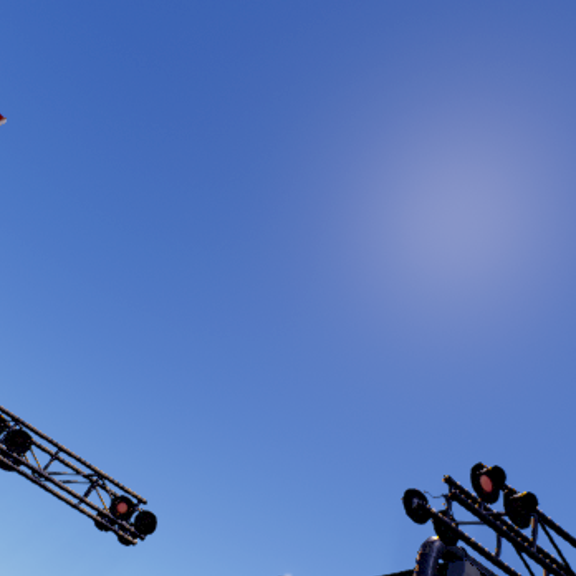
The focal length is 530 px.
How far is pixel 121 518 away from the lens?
542 inches

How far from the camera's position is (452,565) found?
22438mm

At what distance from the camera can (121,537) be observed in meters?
14.5

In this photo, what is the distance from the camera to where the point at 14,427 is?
1396 cm

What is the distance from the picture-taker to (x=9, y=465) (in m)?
14.0

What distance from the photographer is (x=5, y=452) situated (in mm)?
13500

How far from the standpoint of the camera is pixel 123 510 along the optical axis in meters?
13.9
